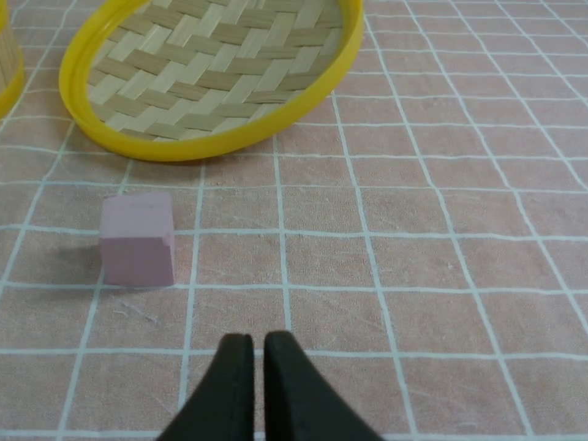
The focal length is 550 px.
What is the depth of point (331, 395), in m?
0.09
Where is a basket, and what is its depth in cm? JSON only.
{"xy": [193, 74], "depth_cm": 42.8}
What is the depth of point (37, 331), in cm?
27.0
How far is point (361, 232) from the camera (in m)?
0.32
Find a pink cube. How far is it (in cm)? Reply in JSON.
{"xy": [136, 224], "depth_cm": 27.4}
